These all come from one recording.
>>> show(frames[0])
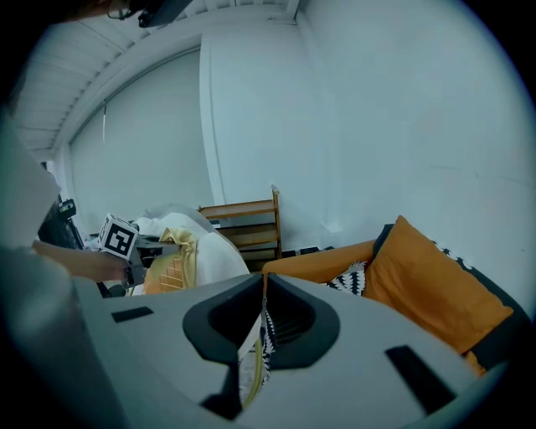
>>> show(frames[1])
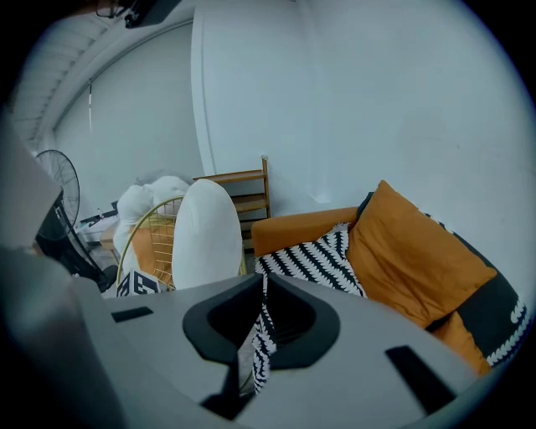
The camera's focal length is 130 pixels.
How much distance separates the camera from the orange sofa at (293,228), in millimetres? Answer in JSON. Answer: {"answer_mm": 556}
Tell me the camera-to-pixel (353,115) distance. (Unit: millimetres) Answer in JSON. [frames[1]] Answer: {"answer_mm": 583}
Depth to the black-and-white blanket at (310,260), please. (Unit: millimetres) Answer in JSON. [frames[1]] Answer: {"answer_mm": 525}
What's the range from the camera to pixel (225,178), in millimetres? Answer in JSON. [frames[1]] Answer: {"answer_mm": 891}
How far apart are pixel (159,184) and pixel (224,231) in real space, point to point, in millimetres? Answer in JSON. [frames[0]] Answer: {"answer_mm": 971}
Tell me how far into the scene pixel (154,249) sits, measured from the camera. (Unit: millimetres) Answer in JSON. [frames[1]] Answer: {"answer_mm": 412}
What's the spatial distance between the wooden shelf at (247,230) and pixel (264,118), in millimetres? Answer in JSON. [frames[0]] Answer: {"answer_mm": 990}
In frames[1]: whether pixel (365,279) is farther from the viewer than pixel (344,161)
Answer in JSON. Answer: {"answer": false}
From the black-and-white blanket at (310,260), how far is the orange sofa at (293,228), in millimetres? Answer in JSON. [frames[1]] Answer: {"answer_mm": 161}
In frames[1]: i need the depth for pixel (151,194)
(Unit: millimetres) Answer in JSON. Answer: {"answer_mm": 506}
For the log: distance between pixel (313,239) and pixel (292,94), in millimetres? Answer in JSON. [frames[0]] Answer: {"answer_mm": 1431}
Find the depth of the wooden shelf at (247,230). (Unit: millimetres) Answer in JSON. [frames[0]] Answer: {"answer_mm": 1122}
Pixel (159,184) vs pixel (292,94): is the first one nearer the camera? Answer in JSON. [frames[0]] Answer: {"answer": false}
